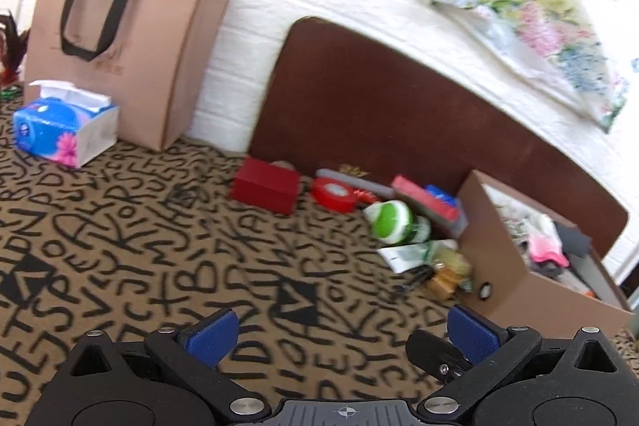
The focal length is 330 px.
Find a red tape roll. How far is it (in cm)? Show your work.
Location: (334, 195)
Edges: (312, 187), (356, 202)
Size in the image = sqrt((356 - 312)**2 + (202 - 187)**2) = 46 px
True size ~ 7.0 cm
Depth = focal length * true size / size in the image = 330 * 7.0 / 46 = 50.2 cm
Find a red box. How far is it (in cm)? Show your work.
Location: (263, 185)
Edges: (235, 176), (297, 195)
Size in the image = sqrt((297 - 235)**2 + (195 - 176)**2) = 65 px
True size ~ 8.1 cm
Depth = focal length * true size / size in the image = 330 * 8.1 / 65 = 41.1 cm
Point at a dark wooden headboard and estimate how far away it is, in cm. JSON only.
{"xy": [346, 99], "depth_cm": 49.0}
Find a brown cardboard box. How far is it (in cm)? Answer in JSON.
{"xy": [523, 298], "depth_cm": 35.3}
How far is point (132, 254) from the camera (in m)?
0.27
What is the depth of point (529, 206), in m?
0.57
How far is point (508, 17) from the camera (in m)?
0.41
